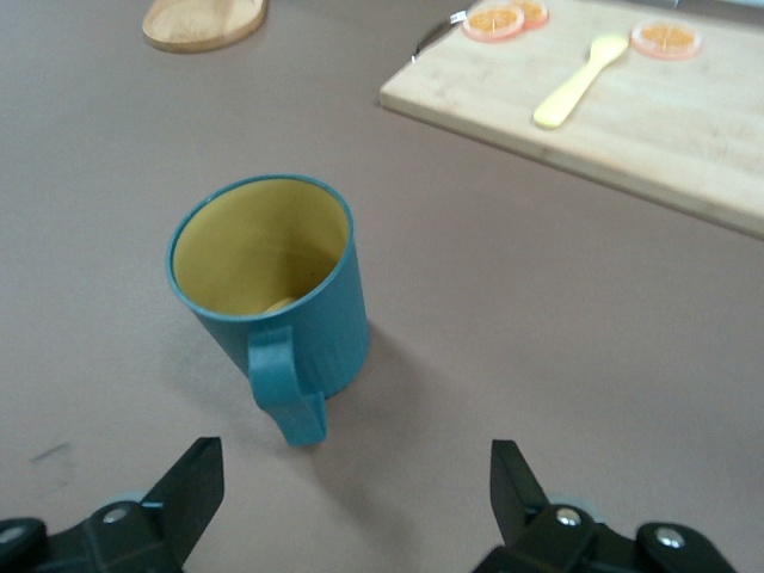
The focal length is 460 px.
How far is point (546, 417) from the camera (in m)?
0.242
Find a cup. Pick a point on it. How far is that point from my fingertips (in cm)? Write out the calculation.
Where the fingertips would meet: pixel (356, 466), depth ≈ 16.4 cm
Cup: pixel (264, 259), depth ≈ 25.0 cm
Forward = object depth - fingertip depth = 25.0 - 16.4 = 8.6 cm
Right of the fingertips ≈ -5.5 cm
Down from the fingertips ≈ -8.0 cm
Straight-line distance = sqrt(forward^2 + right^2 + down^2) = sqrt(8.6^2 + (-5.5)^2 + (-8.0)^2) = 13.0 cm
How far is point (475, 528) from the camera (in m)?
0.214
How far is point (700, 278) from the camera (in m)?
0.285
